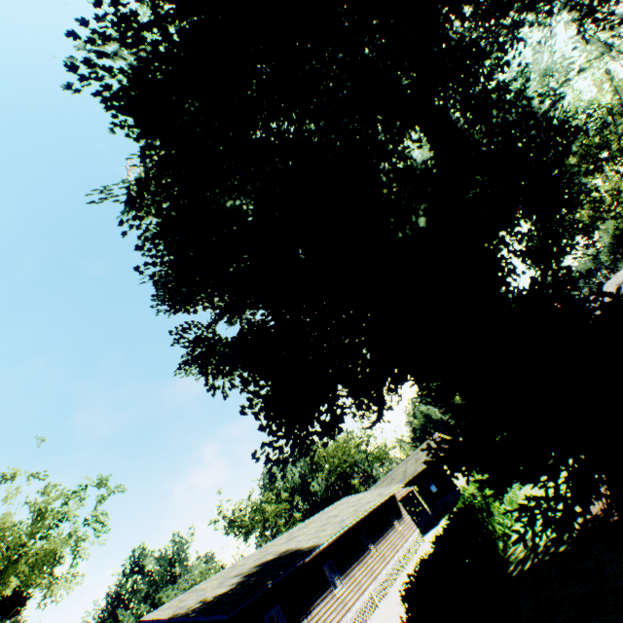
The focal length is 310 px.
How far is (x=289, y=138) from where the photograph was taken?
46.2ft

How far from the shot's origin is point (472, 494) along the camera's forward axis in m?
14.6

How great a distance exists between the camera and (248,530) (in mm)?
58406

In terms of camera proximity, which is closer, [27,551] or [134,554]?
[27,551]

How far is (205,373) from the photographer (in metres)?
18.7

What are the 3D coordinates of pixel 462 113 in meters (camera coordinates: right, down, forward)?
(7.24, -9.47, 14.90)

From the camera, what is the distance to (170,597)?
218 feet

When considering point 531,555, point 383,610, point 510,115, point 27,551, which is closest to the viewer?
point 531,555

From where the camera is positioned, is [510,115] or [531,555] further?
[510,115]

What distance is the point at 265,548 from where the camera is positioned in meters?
21.9

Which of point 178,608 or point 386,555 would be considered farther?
point 386,555

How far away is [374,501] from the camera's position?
83.1ft

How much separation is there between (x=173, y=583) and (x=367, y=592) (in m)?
79.8

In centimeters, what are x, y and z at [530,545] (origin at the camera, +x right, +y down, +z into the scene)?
(854, 915, 1218)

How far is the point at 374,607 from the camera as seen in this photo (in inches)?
794

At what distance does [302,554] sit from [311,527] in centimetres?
690

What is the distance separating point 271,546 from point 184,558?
252 ft

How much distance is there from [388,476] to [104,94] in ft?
154

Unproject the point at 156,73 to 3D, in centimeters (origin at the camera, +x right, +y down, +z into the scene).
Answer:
(-567, -870, 1138)

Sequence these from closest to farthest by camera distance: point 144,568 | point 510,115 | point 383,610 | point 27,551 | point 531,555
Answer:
point 531,555
point 510,115
point 383,610
point 27,551
point 144,568

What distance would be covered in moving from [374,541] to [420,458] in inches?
685

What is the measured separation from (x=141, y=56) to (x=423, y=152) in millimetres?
15189

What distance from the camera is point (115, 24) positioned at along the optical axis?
9.91m
